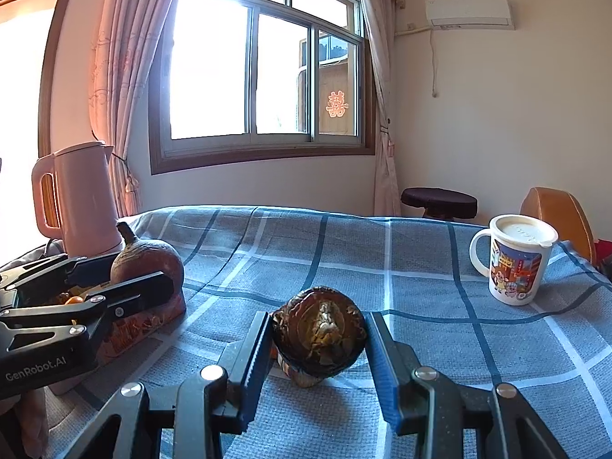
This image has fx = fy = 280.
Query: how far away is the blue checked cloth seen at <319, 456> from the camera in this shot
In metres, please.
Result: 0.141 metres.
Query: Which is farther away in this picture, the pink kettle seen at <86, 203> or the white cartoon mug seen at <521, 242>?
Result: The pink kettle.
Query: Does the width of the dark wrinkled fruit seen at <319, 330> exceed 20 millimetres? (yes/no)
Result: Yes.
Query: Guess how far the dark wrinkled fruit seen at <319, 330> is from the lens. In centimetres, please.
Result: 10.4 centimetres.
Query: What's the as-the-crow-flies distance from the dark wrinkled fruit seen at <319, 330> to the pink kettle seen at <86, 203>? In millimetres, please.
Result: 529 millimetres.
